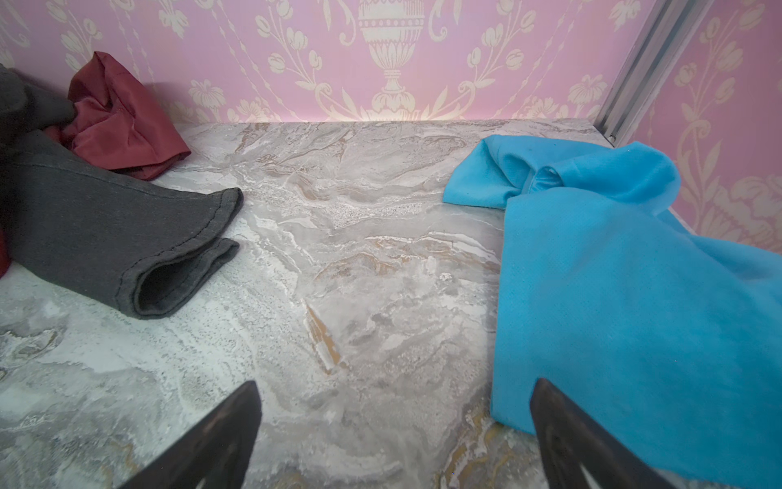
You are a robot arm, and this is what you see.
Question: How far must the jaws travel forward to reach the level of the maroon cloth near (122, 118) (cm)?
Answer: That'd be 29.2 cm.

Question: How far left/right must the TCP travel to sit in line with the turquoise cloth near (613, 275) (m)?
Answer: Approximately 0.120 m right.

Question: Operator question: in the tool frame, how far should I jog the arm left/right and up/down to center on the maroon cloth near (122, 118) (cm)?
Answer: The in-plane displacement from the gripper axis to the maroon cloth near (122, 118) amounts to 31.7 cm left and 5.9 cm up.

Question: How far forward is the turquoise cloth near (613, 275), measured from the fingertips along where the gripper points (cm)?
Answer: 6.0 cm in the pointing direction.

